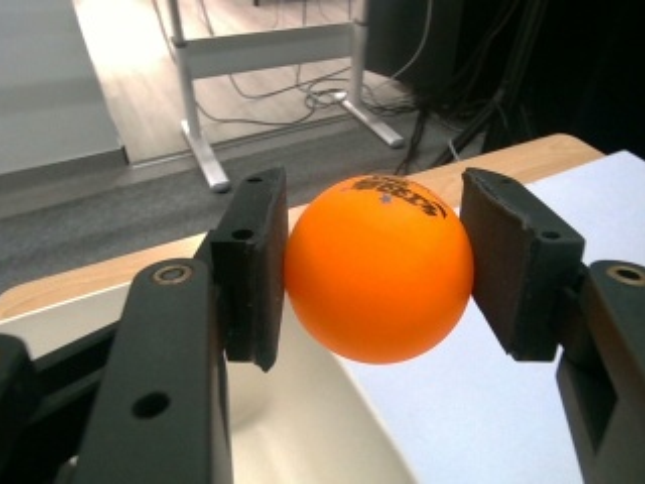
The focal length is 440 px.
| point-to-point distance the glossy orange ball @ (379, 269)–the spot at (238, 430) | 25.8 centimetres |
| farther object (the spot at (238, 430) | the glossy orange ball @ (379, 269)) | the spot at (238, 430) |
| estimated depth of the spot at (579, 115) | 145.9 centimetres |
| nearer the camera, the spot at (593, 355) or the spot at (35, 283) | the spot at (593, 355) |
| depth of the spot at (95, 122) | 163.7 centimetres |
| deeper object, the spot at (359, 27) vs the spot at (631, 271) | the spot at (359, 27) |
